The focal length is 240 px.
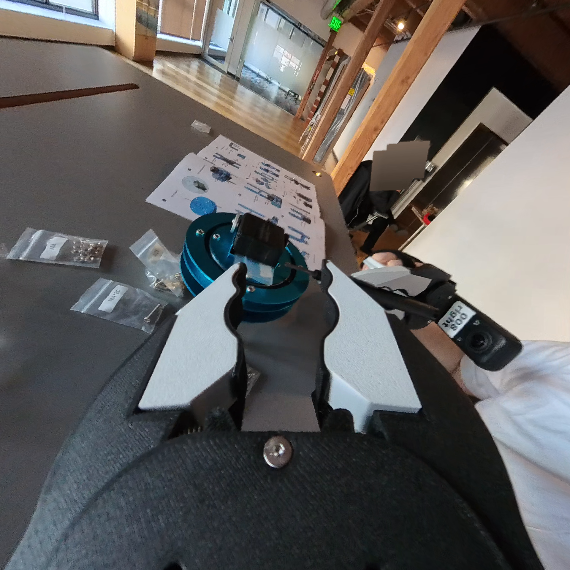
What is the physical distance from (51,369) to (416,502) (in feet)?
0.72

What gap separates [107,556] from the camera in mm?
38

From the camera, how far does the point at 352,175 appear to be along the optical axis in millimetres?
2734

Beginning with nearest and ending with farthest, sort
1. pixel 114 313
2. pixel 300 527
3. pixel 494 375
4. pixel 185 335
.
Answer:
pixel 300 527
pixel 185 335
pixel 114 313
pixel 494 375

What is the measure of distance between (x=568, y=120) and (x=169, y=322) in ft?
11.08

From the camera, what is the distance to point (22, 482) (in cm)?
12.7

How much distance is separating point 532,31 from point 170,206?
5718 mm

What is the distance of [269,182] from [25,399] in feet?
1.73

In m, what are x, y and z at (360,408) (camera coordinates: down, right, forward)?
(0.033, 0.020, 0.064)

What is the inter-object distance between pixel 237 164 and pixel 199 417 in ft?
1.86

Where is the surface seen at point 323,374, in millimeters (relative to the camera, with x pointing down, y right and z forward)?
(28, 12, 76)

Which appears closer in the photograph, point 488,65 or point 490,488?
point 490,488

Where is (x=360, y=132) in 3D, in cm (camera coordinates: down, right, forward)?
(-152.8, 75.3, 239.2)

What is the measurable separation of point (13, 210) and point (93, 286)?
0.11 metres

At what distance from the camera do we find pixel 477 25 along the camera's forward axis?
3381mm

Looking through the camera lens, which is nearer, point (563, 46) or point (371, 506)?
point (371, 506)

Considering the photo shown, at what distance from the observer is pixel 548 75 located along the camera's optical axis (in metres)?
3.63

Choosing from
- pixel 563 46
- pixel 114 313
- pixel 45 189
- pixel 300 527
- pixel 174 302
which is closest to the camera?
pixel 300 527

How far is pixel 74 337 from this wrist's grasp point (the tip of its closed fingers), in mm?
170

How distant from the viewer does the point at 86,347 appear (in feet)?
0.59

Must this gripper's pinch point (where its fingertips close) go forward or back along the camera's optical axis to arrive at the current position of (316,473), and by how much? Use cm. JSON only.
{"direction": "back", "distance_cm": 10.6}

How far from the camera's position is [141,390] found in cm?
6.6

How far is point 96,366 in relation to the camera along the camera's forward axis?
175 mm

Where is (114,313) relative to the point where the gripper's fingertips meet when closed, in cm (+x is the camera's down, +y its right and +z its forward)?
(3.9, -14.5, 5.1)

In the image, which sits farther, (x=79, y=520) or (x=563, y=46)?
(x=563, y=46)

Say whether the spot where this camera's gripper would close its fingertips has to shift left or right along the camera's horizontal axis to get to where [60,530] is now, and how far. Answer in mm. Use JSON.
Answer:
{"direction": "left", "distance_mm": 40}

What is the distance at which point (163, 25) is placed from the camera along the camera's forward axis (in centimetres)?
490.7
